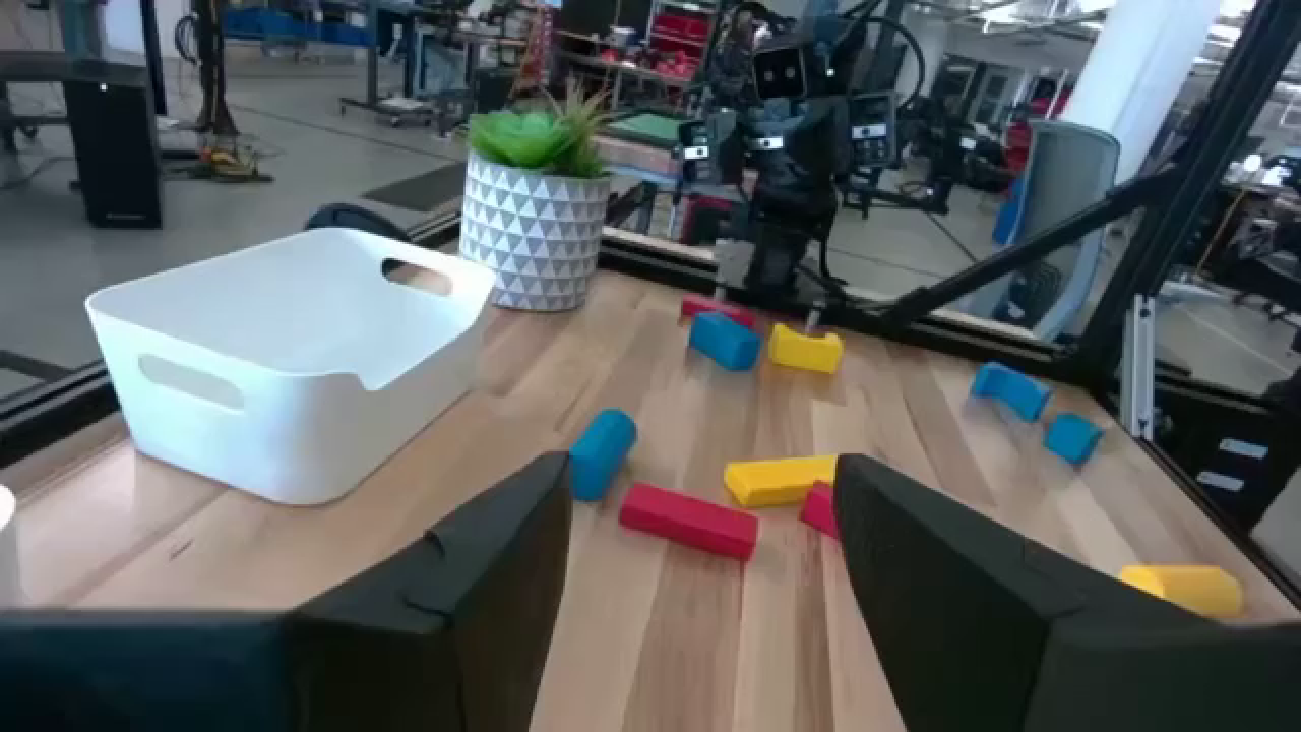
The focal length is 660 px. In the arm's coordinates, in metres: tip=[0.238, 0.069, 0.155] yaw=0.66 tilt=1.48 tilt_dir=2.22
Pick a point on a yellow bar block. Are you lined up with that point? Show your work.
Yellow bar block: at (765, 480)
Spot straight below the gripper: below the picture
Error right in the picture ≈ 0.087 m
Error up in the picture ≈ 0.254 m
Picture right, in the arm's axes = (cos(yaw), sin(yaw)) = (cos(0.66), sin(0.66)) = (0.790, 0.613)
Picture up, in the arm's axes = (-sin(yaw), cos(yaw)) = (-0.613, 0.790)
Move = error right × picture right + error up × picture up = 0.087 × (0.790, 0.613) + 0.254 × (-0.613, 0.790) = (-0.087, 0.254) m
Goal = tip + move = (0.238, 0.069) + (-0.087, 0.254) = (0.151, 0.323) m
Distance to move = √((-0.087)² + 0.254²) = 0.268 m
Lined up (within 0.02 m)? 0.268 ≥ 0.02, so no
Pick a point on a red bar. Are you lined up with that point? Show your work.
Red bar: at (712, 527)
Spot straight below the gripper: below the picture
Error right in the picture ≈ 0.050 m
Error up in the picture ≈ 0.202 m
Picture right, in the arm's axes = (cos(yaw), sin(yaw)) = (cos(0.66), sin(0.66)) = (0.790, 0.613)
Picture up, in the arm's axes = (-sin(yaw), cos(yaw)) = (-0.613, 0.790)
Move = error right × picture right + error up × picture up = 0.050 × (0.790, 0.613) + 0.202 × (-0.613, 0.790) = (-0.084, 0.190) m
Goal = tip + move = (0.238, 0.069) + (-0.084, 0.190) = (0.154, 0.259) m
Distance to move = √((-0.084)² + 0.190²) = 0.208 m
Lined up (within 0.02 m)? 0.208 ≥ 0.02, so no
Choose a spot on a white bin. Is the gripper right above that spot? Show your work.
White bin: at (281, 399)
Spot straight below the gripper: below the picture
Error right in the picture ≈ -0.165 m
Error up in the picture ≈ 0.174 m
Picture right, in the arm's axes = (cos(yaw), sin(yaw)) = (cos(0.66), sin(0.66)) = (0.790, 0.613)
Picture up, in the arm's axes = (-sin(yaw), cos(yaw)) = (-0.613, 0.790)
Move = error right × picture right + error up × picture up = -0.165 × (0.790, 0.613) + 0.174 × (-0.613, 0.790) = (-0.237, 0.036) m
Goal = tip + move = (0.238, 0.069) + (-0.237, 0.036) = (0.001, 0.105) m
Distance to move = √((-0.237)² + 0.036²) = 0.240 m
Lined up (within 0.02 m)? 0.240 ≥ 0.02, so no
